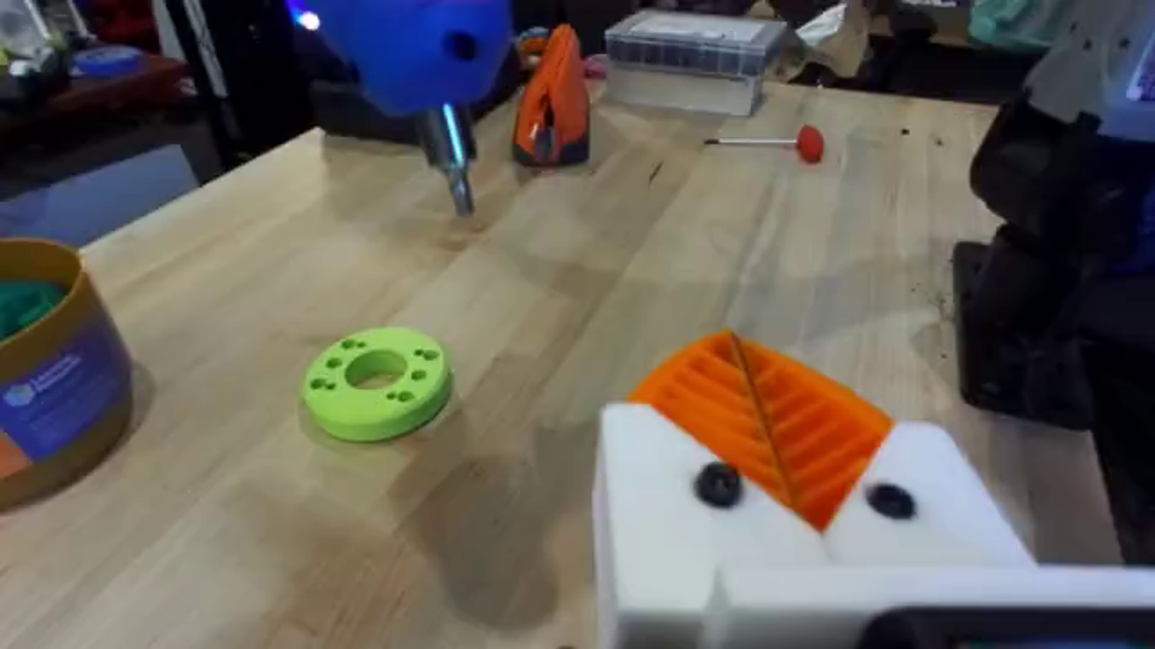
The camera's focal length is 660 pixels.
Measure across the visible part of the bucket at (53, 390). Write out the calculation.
Real size ≈ 13.4 cm
Opposite edges: (67, 247), (67, 484)
Size in the image = 484 − 247 = 237 px
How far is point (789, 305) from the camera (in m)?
0.489
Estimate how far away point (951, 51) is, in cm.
124.5
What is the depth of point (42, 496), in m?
0.357
